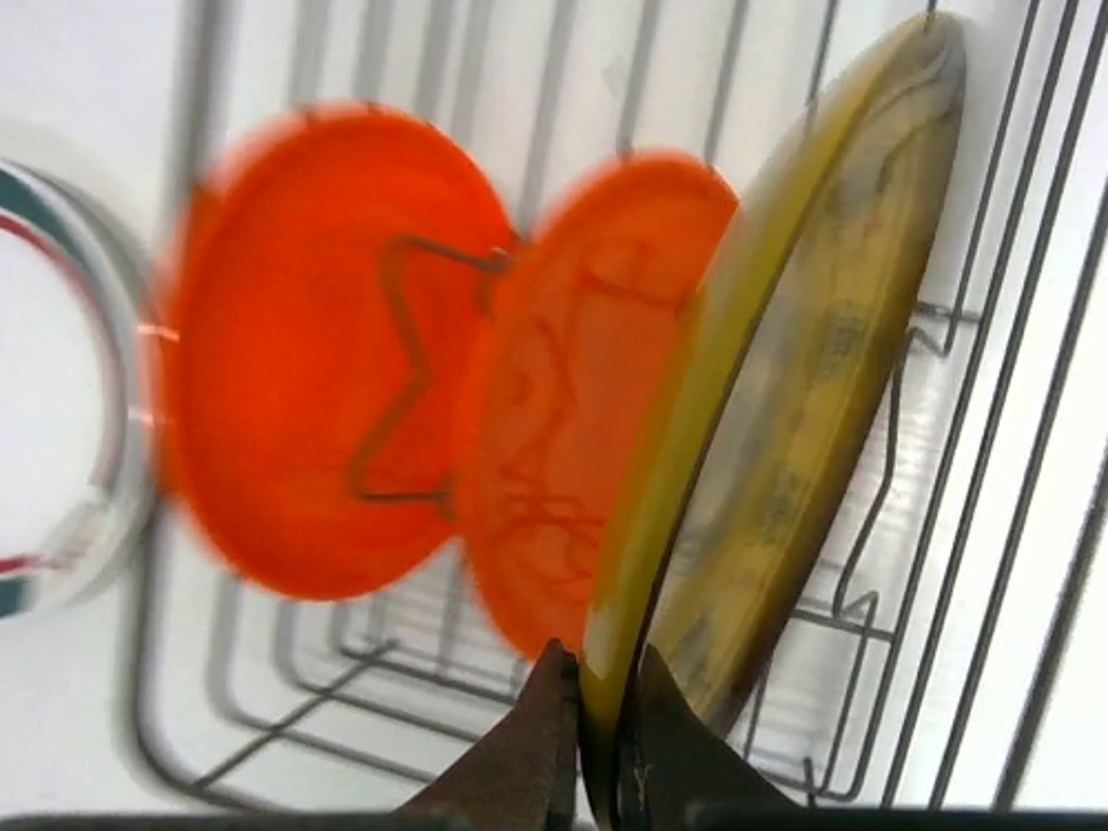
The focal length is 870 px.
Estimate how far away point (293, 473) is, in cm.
26.0
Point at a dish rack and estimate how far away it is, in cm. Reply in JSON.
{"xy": [340, 708], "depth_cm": 37.4}
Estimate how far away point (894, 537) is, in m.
0.314
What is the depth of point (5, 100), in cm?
36.7
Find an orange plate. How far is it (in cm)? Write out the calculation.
Location: (291, 371)
Opposite edges: (273, 589), (373, 107)
Size in the image = sqrt((373 - 273)^2 + (589 - 107)^2) = 492 px
Real size: about 14.1 cm
Distance from the camera = focal length * real size / size in the image = 870 * 14.1 / 492 = 24.9 cm
